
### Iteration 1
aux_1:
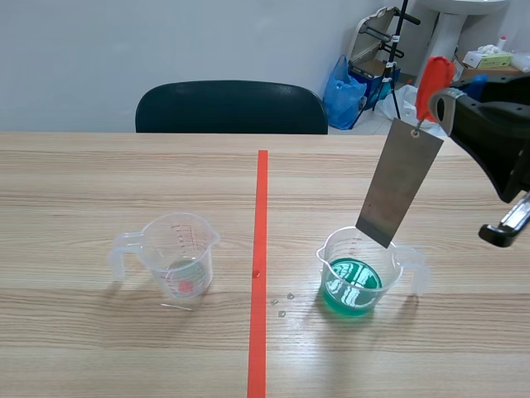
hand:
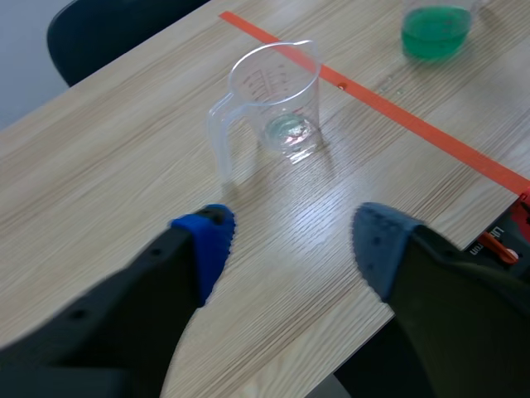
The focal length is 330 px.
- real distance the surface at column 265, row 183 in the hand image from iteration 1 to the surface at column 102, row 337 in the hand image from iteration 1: 29.4 cm

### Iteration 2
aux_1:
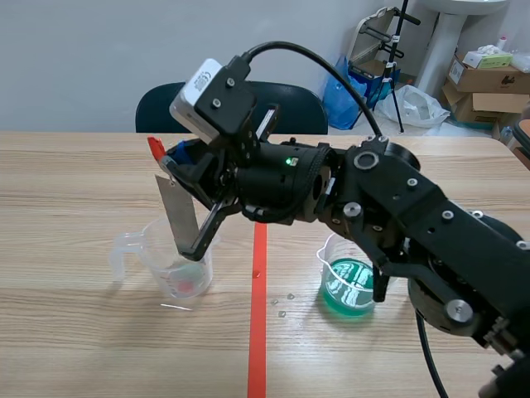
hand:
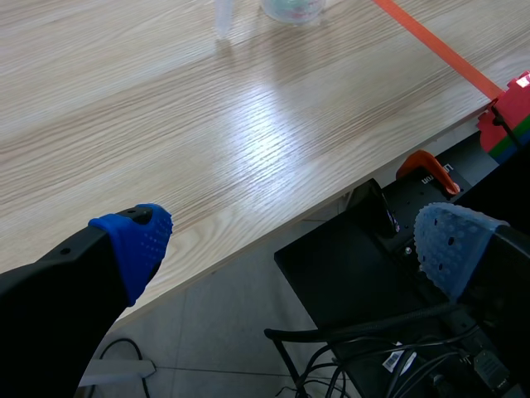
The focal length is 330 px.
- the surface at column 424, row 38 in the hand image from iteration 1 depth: 37.9 cm
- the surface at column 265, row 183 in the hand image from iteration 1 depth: 35.7 cm
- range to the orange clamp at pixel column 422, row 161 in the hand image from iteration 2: 54.5 cm
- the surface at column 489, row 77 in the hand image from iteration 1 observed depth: 36.3 cm
